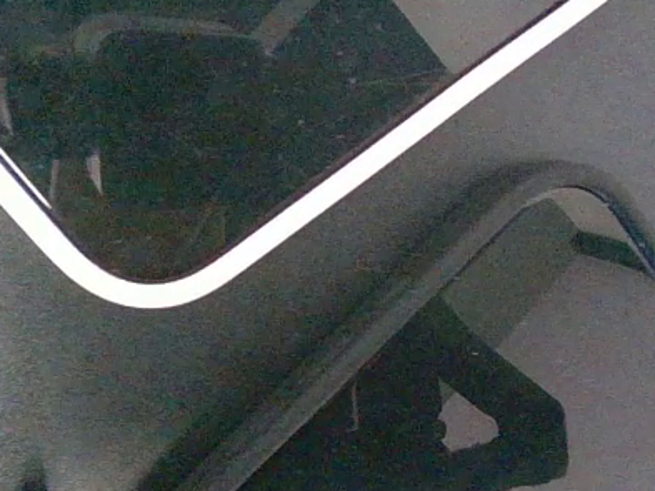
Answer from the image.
Input: the depth at the surface at (210, 112)?
Output: 8.6 cm
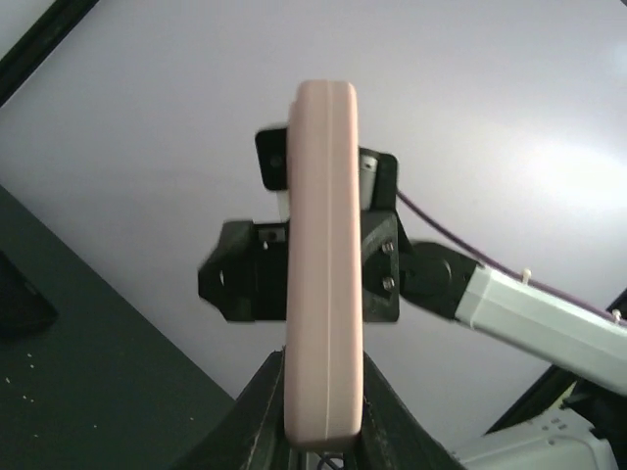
Input: the depth at the surface at (351, 118)?
Output: 8.2 cm
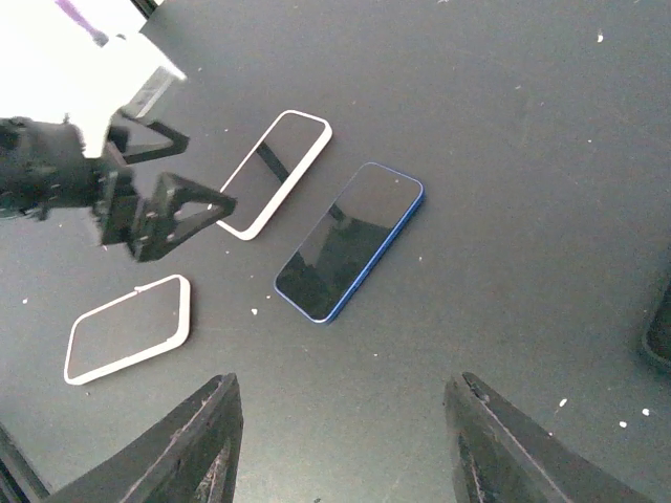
Input: the depth at the surface at (461, 332)?
Output: 28.7 cm
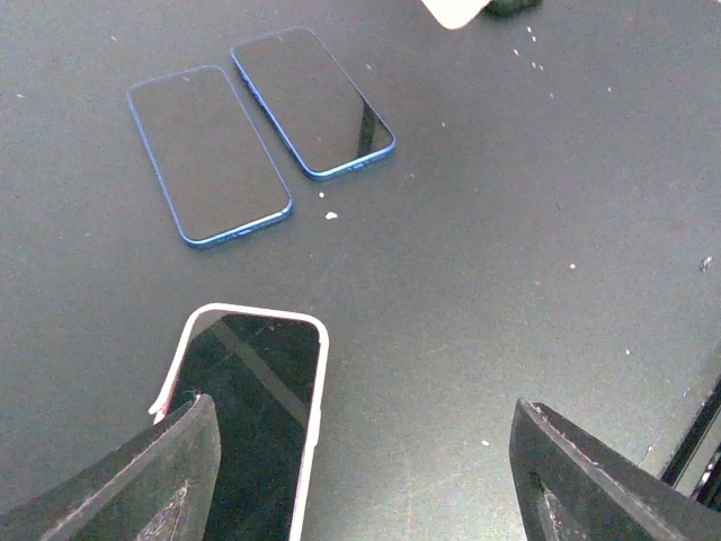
Input: the depth at the surface at (401, 68)?
Output: 36.3 cm
